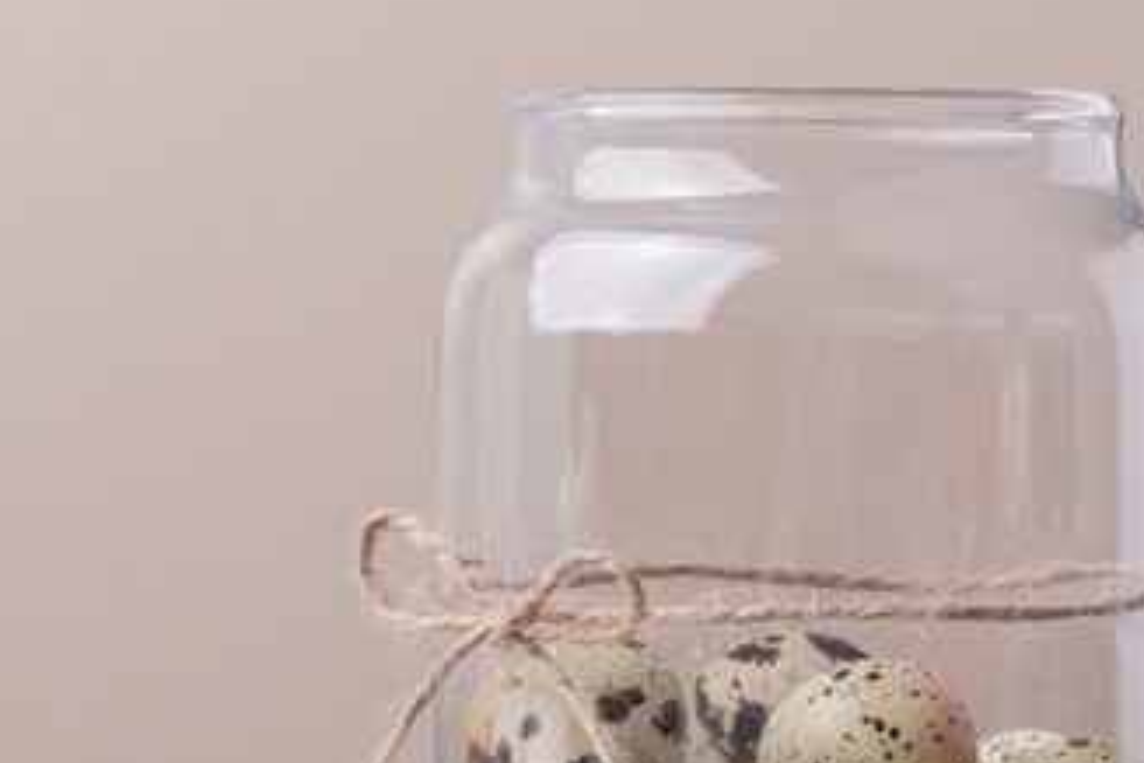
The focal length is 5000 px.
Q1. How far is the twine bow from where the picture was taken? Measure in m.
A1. 0.640 m

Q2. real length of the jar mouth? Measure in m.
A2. 0.078 m

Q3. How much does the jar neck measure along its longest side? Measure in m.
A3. 0.078 m

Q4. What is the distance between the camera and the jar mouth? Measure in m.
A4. 0.642 m

